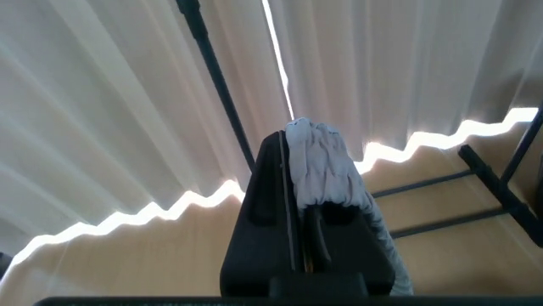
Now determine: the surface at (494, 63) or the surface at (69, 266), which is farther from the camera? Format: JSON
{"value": "surface at (69, 266)"}
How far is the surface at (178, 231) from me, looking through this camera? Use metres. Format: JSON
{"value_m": 1.068}
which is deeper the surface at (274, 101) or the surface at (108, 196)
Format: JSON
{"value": "surface at (108, 196)"}
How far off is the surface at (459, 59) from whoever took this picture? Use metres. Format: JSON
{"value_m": 0.801}
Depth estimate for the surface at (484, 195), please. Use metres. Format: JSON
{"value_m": 0.890}
